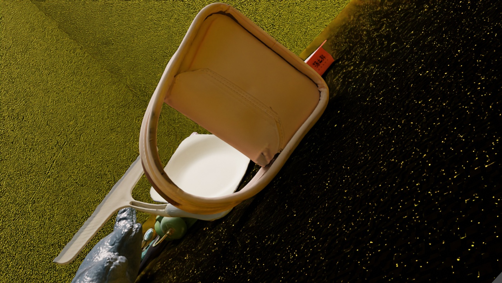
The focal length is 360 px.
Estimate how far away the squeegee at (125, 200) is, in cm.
52.8
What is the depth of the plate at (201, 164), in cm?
61.4
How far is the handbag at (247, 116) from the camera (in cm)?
42.2
